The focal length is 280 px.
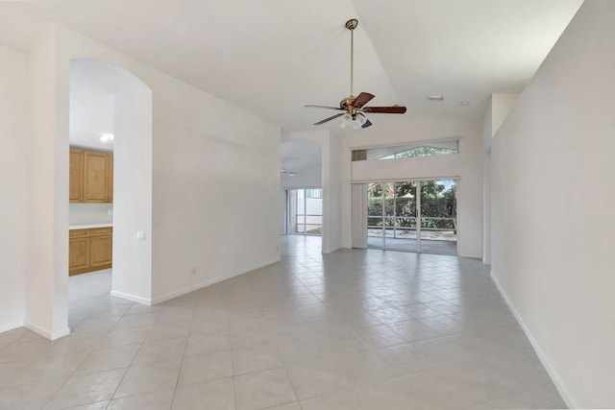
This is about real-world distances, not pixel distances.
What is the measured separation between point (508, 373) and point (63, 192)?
436cm

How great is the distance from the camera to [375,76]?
499 centimetres

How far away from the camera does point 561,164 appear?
1996mm

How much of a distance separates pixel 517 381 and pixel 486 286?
2.79 m

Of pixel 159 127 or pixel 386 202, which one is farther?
pixel 386 202

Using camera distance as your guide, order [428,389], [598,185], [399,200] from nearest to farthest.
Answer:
[598,185] → [428,389] → [399,200]

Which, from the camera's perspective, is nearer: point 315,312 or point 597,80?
point 597,80

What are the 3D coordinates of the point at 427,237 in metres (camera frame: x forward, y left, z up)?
(7.86, -3.38, -0.92)

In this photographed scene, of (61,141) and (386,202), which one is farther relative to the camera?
(386,202)

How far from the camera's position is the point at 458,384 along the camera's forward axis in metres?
2.07

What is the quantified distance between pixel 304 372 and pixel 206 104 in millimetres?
4095

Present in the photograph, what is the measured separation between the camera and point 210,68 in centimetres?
388

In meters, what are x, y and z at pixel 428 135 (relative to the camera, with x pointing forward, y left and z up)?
(7.32, -3.17, 1.82)

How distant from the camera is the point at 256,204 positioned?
19.0 ft

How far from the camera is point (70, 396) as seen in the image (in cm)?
195

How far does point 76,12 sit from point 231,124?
2589mm

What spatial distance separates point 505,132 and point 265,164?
14.1ft

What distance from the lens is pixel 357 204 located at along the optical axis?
8492mm

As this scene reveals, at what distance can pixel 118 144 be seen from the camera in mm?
4016

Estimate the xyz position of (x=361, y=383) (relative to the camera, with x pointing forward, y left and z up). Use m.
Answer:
(2.09, -0.41, -1.34)

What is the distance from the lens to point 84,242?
5246mm

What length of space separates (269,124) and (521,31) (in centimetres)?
449

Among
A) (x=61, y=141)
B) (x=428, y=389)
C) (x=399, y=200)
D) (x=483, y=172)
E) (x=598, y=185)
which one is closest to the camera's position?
(x=598, y=185)
